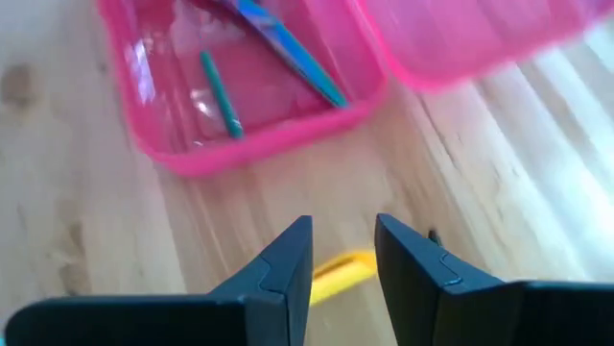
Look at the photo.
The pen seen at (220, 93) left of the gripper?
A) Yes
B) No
A) Yes
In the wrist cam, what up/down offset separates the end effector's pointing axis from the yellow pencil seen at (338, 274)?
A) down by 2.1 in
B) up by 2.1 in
A) down by 2.1 in
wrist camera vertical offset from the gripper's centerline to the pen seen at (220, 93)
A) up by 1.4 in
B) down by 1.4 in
A) up by 1.4 in
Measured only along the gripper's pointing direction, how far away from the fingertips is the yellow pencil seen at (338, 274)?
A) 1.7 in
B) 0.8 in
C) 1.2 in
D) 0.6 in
A) 1.7 in
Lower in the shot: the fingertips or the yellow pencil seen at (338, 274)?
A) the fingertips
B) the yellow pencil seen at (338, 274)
B) the yellow pencil seen at (338, 274)
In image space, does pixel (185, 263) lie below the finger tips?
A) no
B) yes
B) yes
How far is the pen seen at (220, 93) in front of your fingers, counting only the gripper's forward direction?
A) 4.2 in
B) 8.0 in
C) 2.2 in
A) 4.2 in
